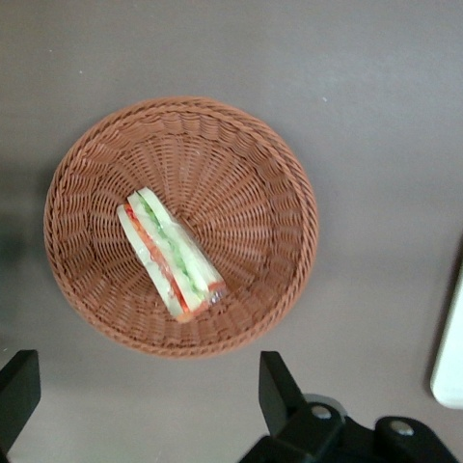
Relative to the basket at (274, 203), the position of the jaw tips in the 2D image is lower.
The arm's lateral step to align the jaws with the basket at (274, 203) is 0.120m right.
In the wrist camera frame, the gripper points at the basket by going up.
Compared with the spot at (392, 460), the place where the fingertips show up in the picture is higher.
